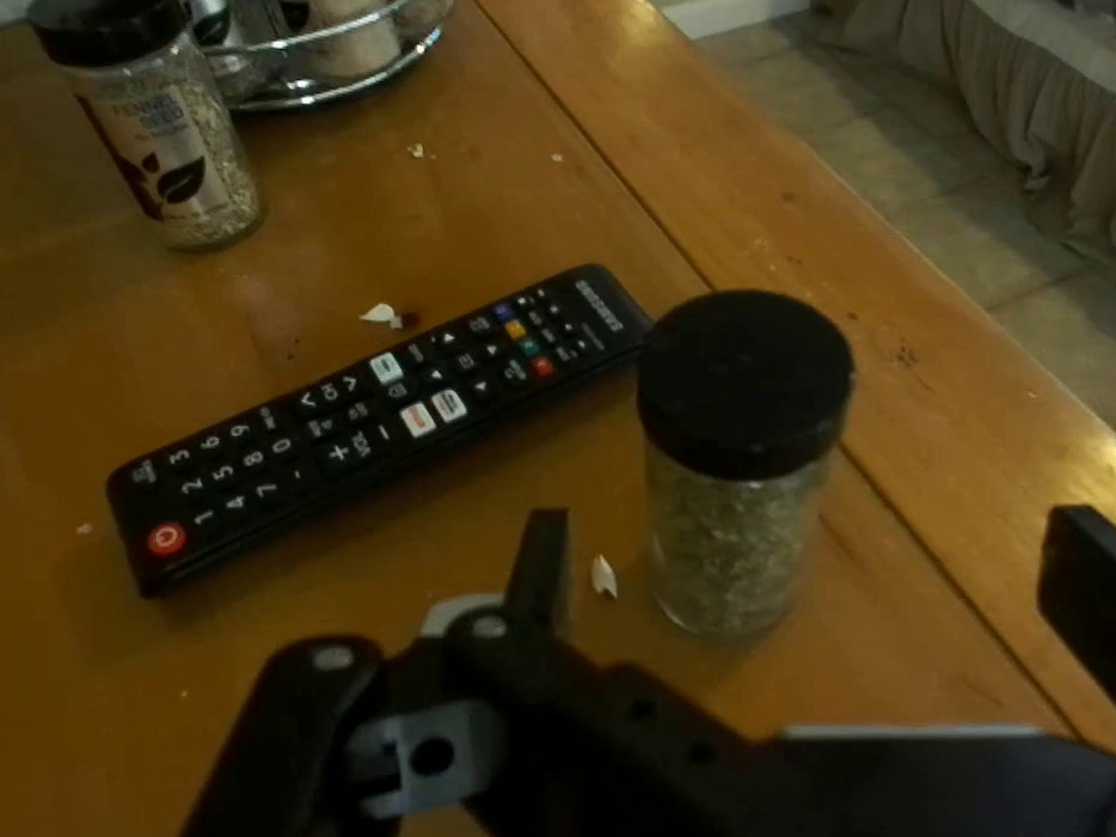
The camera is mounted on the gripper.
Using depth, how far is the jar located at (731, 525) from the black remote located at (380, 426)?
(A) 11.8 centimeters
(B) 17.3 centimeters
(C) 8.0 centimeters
A

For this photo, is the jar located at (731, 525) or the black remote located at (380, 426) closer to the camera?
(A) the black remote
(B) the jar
B

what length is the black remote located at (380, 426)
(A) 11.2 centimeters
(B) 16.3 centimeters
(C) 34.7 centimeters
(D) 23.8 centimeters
B

